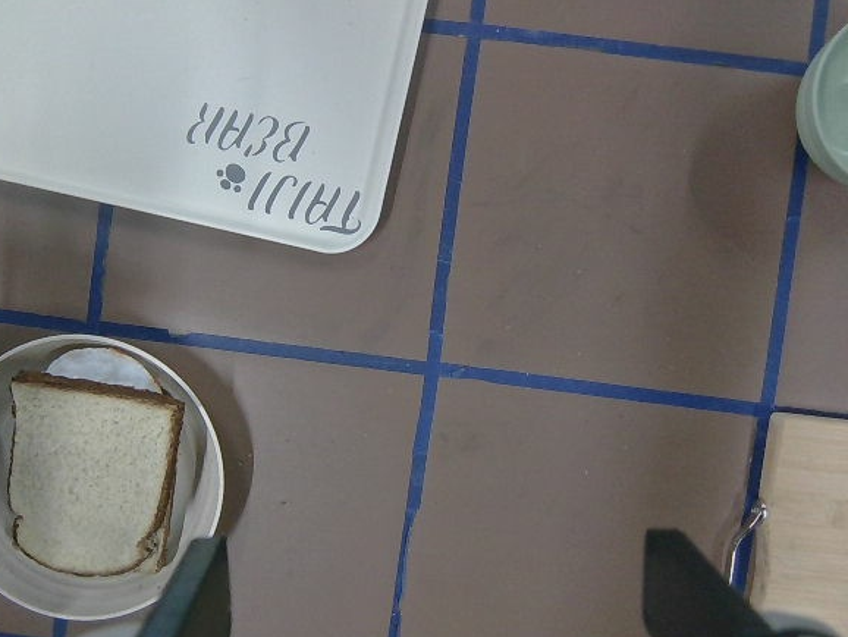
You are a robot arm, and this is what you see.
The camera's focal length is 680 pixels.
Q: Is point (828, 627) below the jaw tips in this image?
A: Yes.
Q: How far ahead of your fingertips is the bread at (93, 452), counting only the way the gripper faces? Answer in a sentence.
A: The axial distance from the jaws to the bread at (93, 452) is 28.1 centimetres.
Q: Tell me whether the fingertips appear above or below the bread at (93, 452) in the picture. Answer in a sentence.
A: The fingertips appear below the bread at (93, 452) in the picture.
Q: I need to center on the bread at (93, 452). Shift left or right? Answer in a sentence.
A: Compared with the jaws, the bread at (93, 452) is off to the left.
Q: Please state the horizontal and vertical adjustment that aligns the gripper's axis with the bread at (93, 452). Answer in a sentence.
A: Aligning the claw with the bread at (93, 452) in the tool frame takes 20.2 centimetres left and 7.3 centimetres down.
